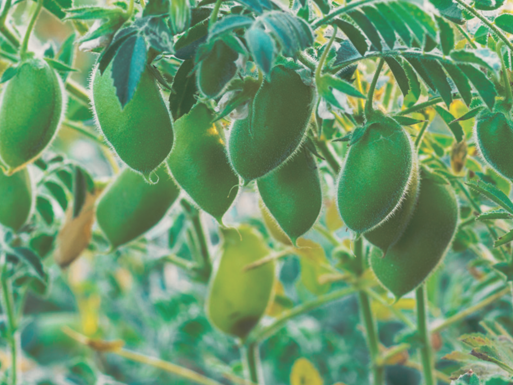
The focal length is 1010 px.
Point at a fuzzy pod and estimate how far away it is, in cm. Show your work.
Location: (419, 238)
Edges: (391, 292), (448, 184)
Span in the image = √((448 - 391)² + (292 - 184)²) = 122 px
True span ≈ 2.4 cm
Depth = focal length · true span / span in the image = 1010 · 2.4 / 122 = 19.9 cm
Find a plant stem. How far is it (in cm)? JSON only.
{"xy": [11, 328], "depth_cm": 26.6}
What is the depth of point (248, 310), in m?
0.257
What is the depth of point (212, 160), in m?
0.189
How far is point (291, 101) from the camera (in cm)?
17.8
